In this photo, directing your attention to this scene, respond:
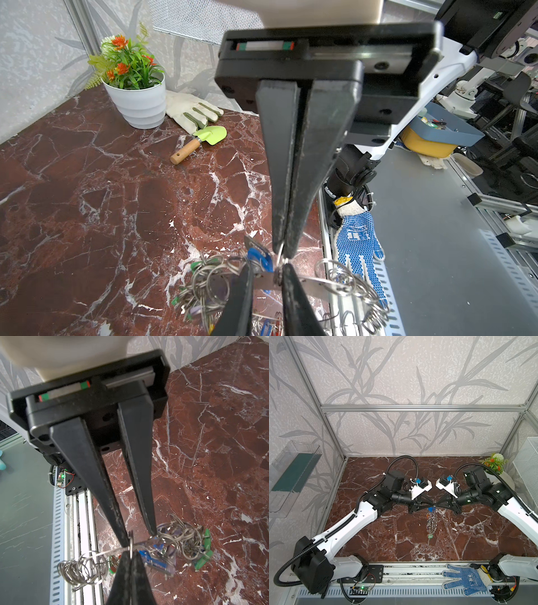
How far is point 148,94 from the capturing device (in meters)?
0.440

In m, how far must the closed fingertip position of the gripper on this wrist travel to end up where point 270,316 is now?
0.275

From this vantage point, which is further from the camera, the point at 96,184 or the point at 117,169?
the point at 117,169

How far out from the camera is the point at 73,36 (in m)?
0.541

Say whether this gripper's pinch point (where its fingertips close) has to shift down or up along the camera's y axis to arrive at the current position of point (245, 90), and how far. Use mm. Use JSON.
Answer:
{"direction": "up", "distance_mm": 90}

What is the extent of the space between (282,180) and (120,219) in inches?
15.63

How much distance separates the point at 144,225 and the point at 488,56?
1.942ft

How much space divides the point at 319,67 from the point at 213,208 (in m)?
0.372

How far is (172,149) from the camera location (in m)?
0.487

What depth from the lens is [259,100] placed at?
9.0 centimetres

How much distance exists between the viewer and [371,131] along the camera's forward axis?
117 mm

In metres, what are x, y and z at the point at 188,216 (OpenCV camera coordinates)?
(-0.162, 0.094, 0.383)

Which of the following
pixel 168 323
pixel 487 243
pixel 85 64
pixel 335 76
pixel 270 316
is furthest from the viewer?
pixel 85 64

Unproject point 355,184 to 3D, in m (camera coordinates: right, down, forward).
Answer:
(0.187, 0.034, 0.406)

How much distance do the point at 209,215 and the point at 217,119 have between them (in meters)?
0.300

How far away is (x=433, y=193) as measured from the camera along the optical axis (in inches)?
22.70

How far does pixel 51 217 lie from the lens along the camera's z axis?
33.3cm

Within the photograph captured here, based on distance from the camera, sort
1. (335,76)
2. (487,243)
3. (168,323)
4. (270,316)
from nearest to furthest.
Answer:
1. (335,76)
2. (168,323)
3. (270,316)
4. (487,243)

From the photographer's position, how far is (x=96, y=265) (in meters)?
0.303

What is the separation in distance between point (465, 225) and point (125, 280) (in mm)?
801

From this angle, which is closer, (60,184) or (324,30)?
(324,30)

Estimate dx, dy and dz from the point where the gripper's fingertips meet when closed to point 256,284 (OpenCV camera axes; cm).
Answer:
(-0.6, 1.2, 1.5)

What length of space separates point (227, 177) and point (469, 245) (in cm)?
63.2

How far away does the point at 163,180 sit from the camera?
42.4 centimetres

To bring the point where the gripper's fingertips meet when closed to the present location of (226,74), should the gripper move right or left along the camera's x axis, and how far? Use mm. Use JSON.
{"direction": "left", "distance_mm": 20}

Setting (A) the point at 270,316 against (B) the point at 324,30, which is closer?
(B) the point at 324,30

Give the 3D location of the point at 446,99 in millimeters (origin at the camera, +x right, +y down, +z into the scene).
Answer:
(974, -345, 1033)
